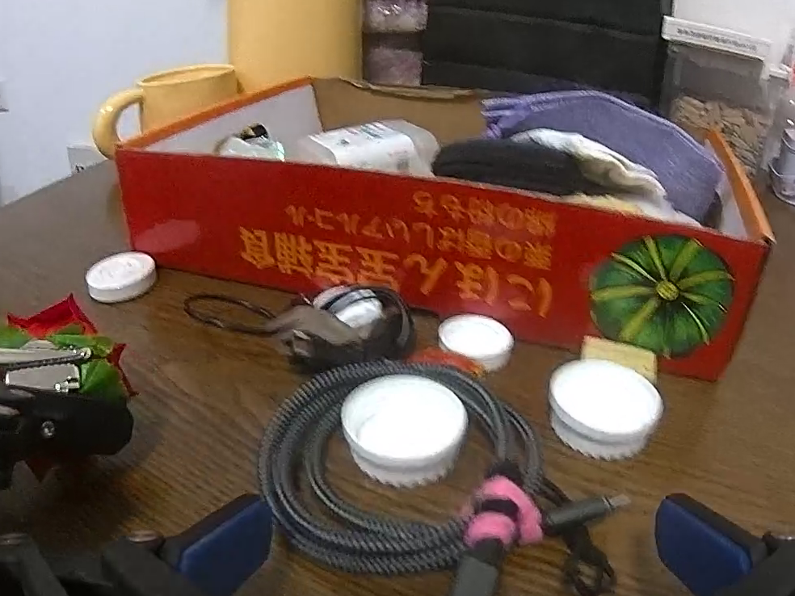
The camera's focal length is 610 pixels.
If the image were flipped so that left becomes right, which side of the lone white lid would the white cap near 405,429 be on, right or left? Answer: left
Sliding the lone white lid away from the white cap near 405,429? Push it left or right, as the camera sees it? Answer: left
